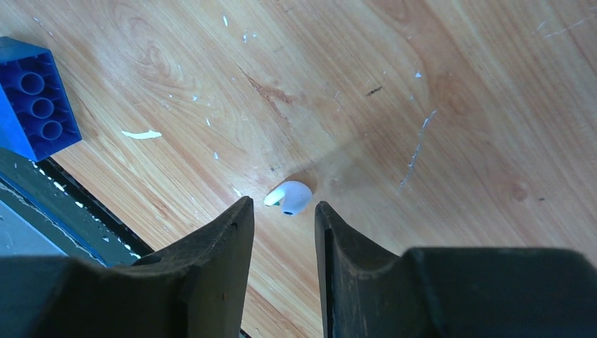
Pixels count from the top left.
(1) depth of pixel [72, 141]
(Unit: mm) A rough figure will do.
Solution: 211
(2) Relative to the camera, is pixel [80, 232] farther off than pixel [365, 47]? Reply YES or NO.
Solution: YES
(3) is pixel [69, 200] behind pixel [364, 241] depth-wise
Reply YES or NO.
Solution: YES
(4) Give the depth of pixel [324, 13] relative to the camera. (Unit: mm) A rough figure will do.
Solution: 113
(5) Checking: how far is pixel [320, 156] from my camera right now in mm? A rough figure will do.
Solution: 148
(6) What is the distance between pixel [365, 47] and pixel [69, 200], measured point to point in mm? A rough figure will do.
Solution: 300
